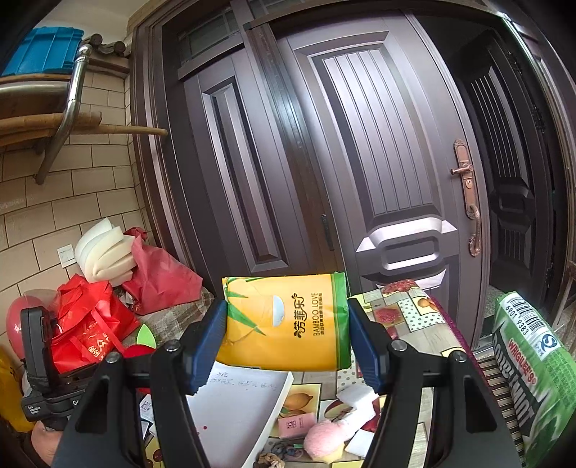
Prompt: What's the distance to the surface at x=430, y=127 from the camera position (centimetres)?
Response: 72.5 cm.

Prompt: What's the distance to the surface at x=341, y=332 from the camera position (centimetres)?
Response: 9.9 cm.

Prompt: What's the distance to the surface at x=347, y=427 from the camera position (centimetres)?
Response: 27.8 cm.

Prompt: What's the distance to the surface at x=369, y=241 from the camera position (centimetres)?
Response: 95.2 cm.

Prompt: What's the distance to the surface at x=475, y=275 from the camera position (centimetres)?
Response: 81.5 cm.

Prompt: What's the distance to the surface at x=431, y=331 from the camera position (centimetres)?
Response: 45.0 cm.

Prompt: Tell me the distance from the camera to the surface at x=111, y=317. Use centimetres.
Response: 50.6 cm.

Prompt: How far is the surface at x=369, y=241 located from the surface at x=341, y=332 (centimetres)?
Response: 92.4 cm.

